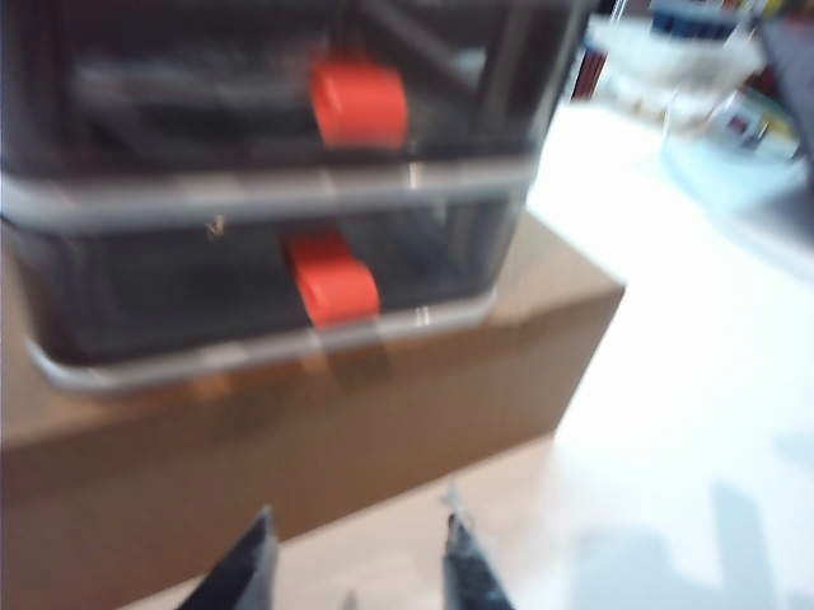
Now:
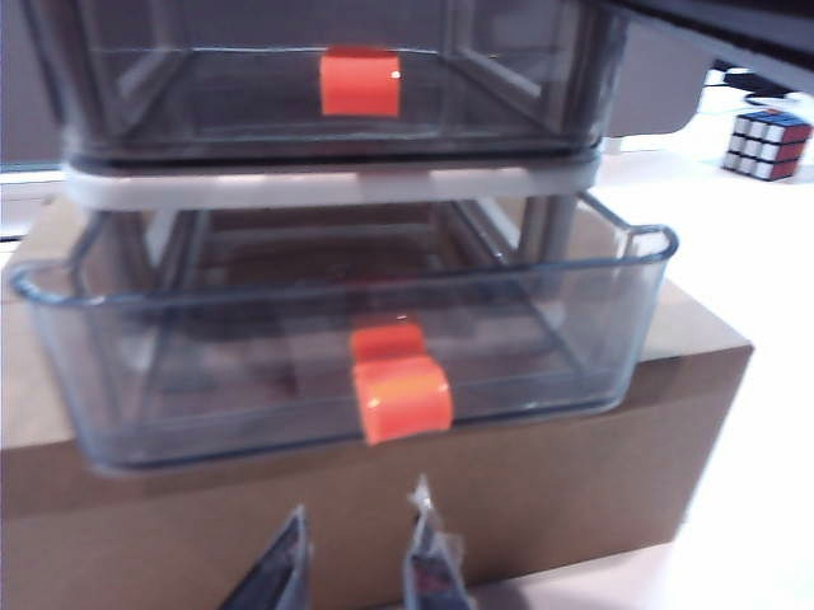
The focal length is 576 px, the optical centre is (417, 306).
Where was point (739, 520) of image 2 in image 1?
[588, 407]
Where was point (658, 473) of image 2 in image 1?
[548, 386]
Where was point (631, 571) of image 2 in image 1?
[521, 458]
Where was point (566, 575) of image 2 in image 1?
[476, 470]
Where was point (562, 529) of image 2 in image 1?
[480, 438]
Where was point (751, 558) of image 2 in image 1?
[599, 435]
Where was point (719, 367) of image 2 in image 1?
[598, 306]
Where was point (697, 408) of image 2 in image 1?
[580, 337]
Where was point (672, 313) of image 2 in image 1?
[558, 261]
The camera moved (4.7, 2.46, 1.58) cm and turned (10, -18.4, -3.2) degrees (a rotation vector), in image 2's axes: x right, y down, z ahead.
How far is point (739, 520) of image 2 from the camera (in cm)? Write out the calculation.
In image 1: (588, 407)
Lens distortion: small
With the camera's turn undone = (588, 407) rotated by (-10, 18.4, 3.2) degrees = (826, 562)
Shift in x = 826 − 739 = 87 px
Pixels from centre = 826 − 417 = 409 px
Depth = (focal length × move right − pixels from centre × move ahead) ÷ shift = (576 × 4.7 − 409 × 1.58) ÷ 87 = (2707.2 − 646.22) ÷ 87 = 2060.98 ÷ 87 = 23.7 cm
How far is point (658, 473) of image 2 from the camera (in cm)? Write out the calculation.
In image 1: (548, 386)
Lens distortion: small
With the camera's turn undone = (548, 386) rotated by (-10, 18.4, 3.2) degrees = (769, 527)
Shift in x = 769 − 658 = 111 px
Pixels from centre = 769 − 417 = 352 px
Depth = (focal length × move right − pixels from centre × move ahead) ÷ shift = (576 × 4.7 − 352 × 1.58) ÷ 111 = (2707.2 − 556.16) ÷ 111 = 2151.04 ÷ 111 = 19.4 cm
